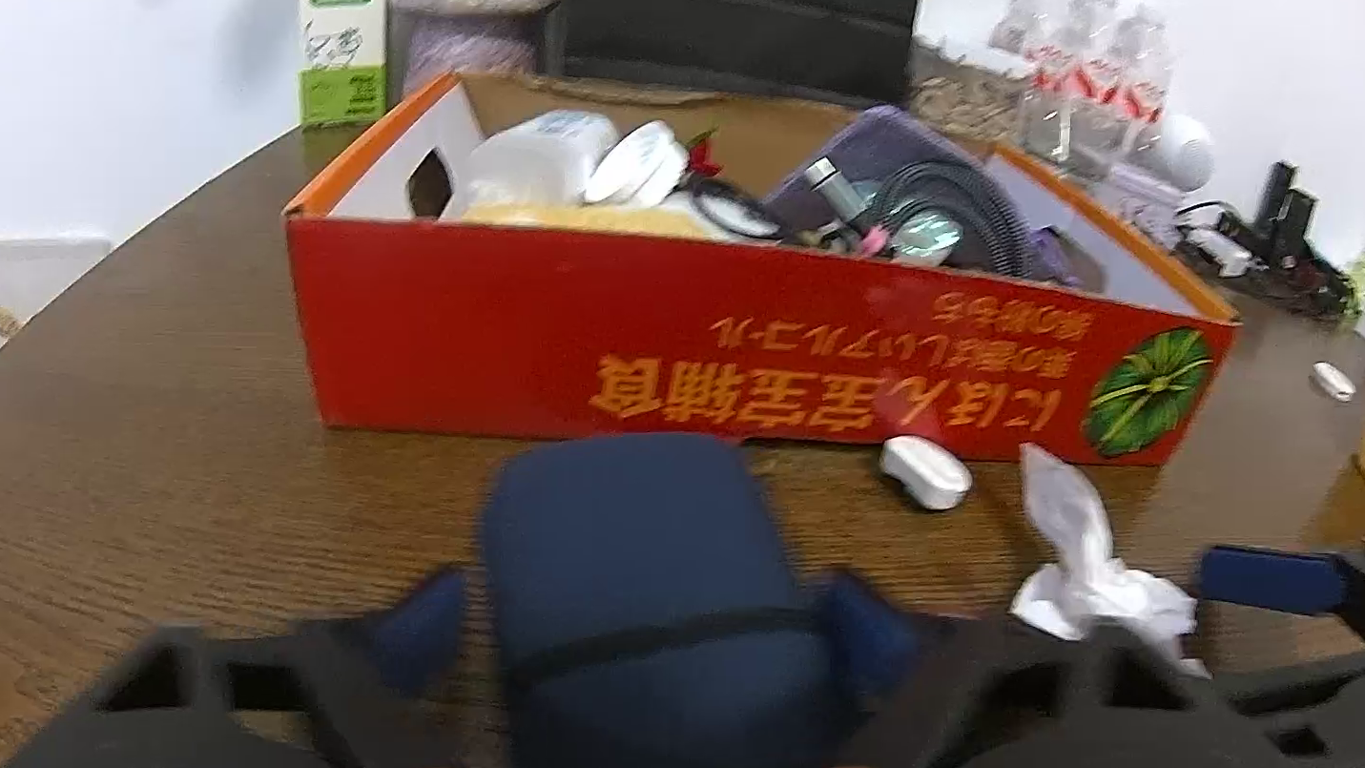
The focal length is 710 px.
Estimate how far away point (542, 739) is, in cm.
12.3
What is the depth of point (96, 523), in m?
0.16
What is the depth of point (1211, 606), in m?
0.18
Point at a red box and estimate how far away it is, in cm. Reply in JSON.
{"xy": [750, 348], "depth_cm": 19.7}
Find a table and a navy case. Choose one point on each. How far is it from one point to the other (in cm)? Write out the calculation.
Table: at (177, 434), depth ≈ 20.1 cm
Navy case: at (645, 587), depth ≈ 13.9 cm
Difference across the image ≈ 15.8 cm
Depth difference = 20.1 − 13.9 = 6.2 cm
Straight-line distance = √(difference across the image² + depth difference²) = √(15.8² + 6.2²) = 17.0 cm
